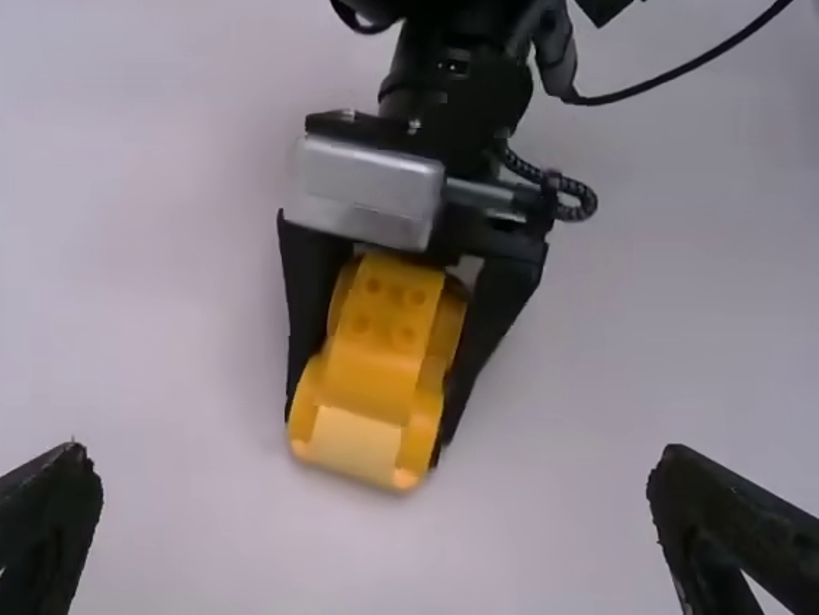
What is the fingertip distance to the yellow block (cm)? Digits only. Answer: 12
